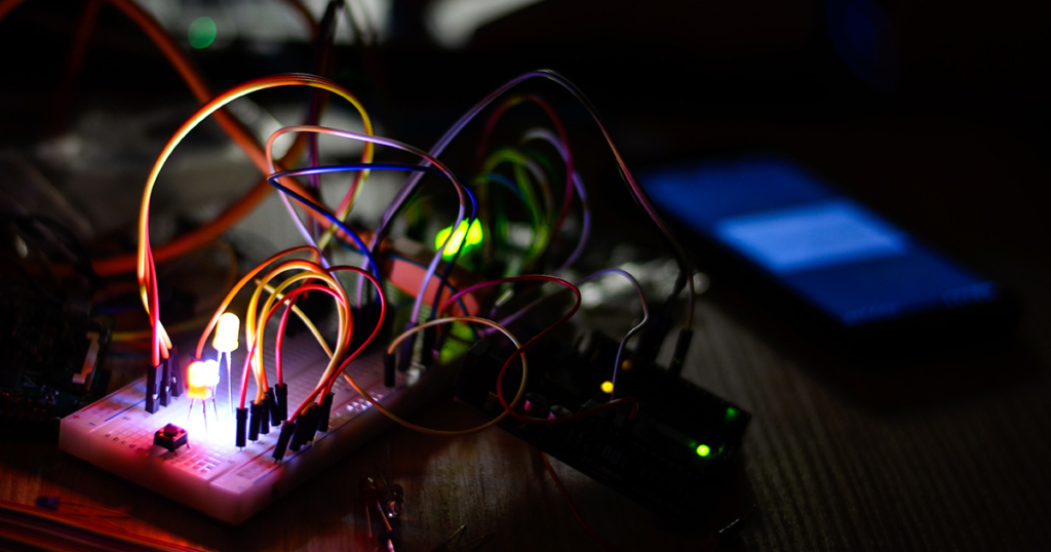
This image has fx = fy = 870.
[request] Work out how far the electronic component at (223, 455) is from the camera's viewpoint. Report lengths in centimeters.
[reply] ~19.1cm
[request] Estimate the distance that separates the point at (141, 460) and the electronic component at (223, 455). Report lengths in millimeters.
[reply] ~17mm
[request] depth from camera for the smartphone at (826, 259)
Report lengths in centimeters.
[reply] ~28.4cm
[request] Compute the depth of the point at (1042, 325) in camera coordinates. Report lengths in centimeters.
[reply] ~29.3cm
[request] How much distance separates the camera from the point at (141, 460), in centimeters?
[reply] ~18.8cm
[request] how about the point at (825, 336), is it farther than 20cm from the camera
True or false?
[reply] true
